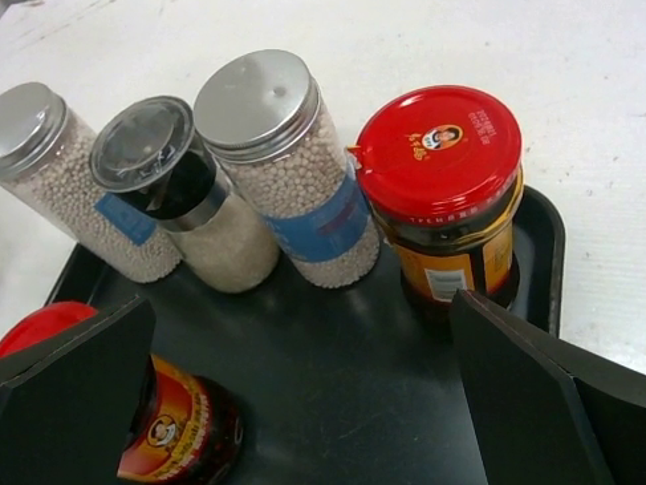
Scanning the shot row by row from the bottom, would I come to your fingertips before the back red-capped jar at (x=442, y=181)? yes
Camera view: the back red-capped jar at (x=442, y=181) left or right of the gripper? right
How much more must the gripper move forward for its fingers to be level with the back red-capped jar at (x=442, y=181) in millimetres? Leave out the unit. 60
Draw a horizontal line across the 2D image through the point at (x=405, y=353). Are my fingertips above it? yes
